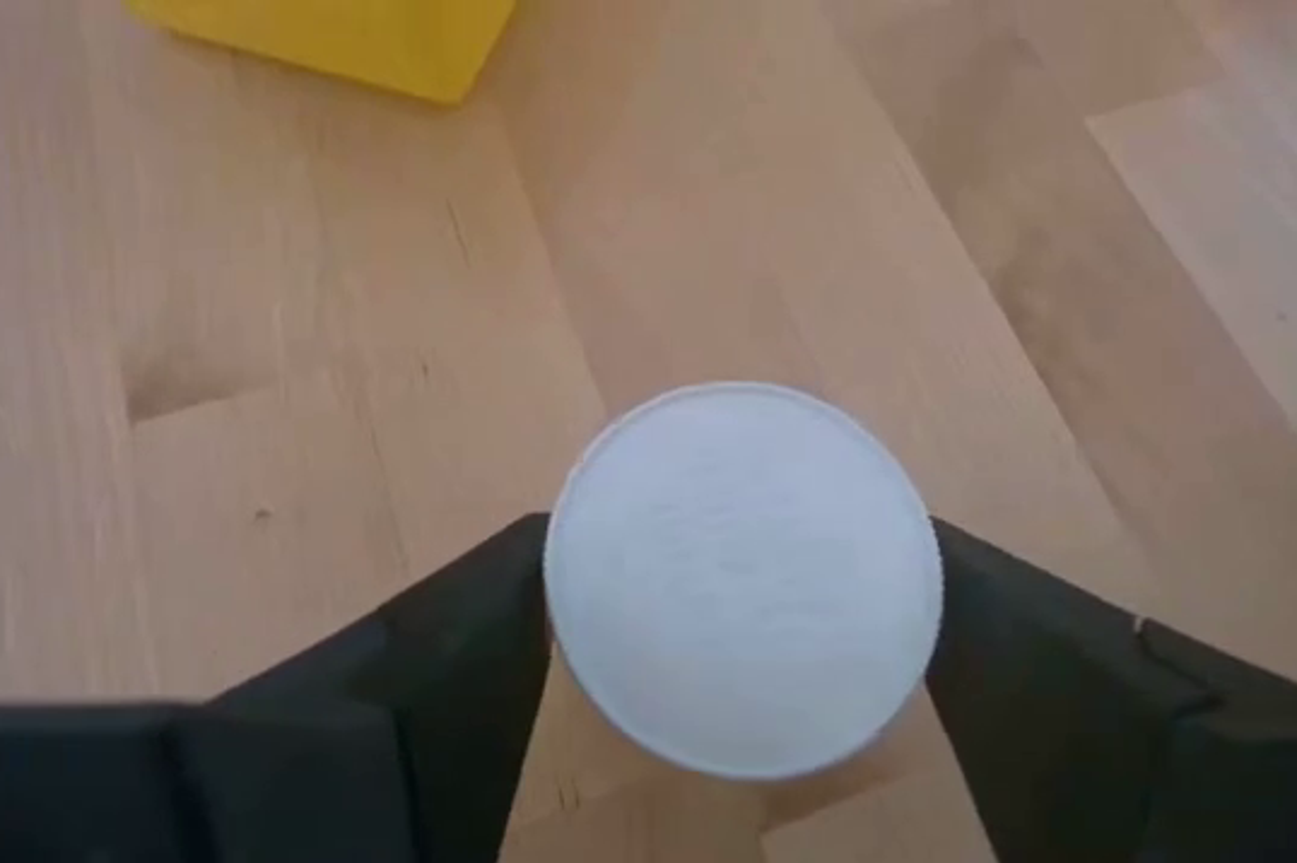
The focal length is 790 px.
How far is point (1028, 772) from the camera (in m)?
0.08
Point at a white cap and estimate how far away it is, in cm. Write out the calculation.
Position in the image: (743, 570)
Edge pixels: (600, 436), (886, 722)
Span in pixels = √((886 - 600)² + (722 - 436)²) = 404 px
True span ≈ 4.9 cm
Depth = focal length × true span / span in pixels = 790 × 4.9 / 404 = 9.6 cm
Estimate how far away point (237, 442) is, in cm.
17.2
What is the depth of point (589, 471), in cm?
10.1
